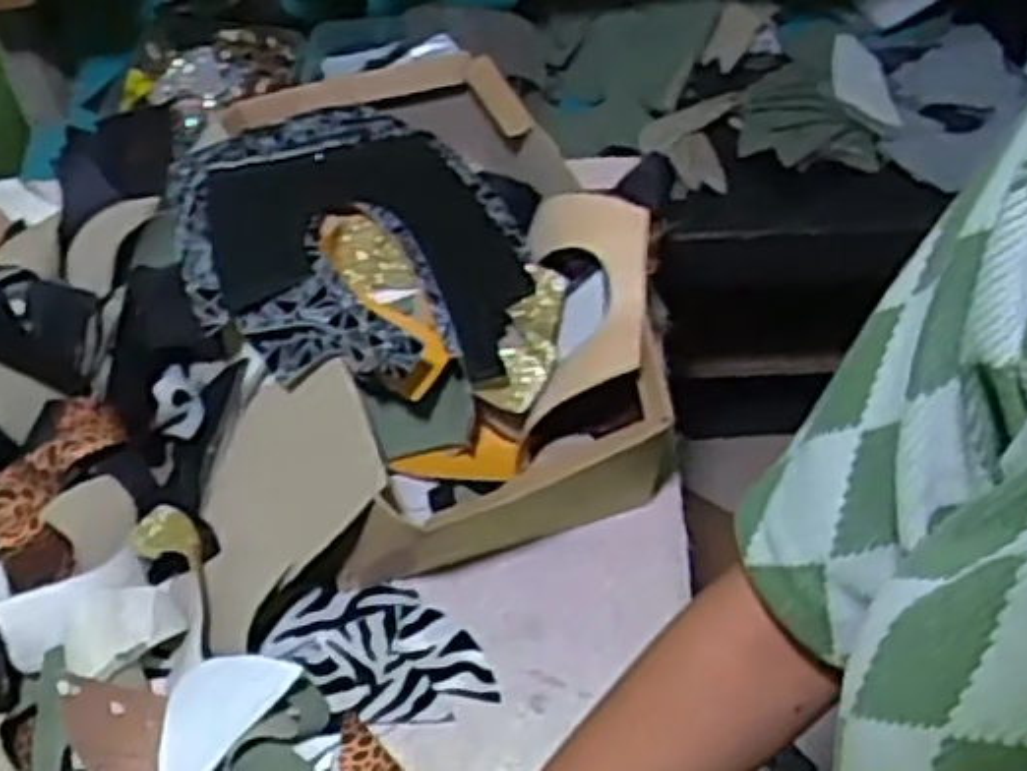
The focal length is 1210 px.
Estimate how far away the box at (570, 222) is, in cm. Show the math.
Endpoints: (395, 63), (540, 538)
Physical size ≈ 32.1 cm
Apparent size = √((540 - 395)² + (538 - 63)²) = 497 px
Distance = focal length × physical size / apparent size = 1210 × 32.1 / 497 = 78.2 cm
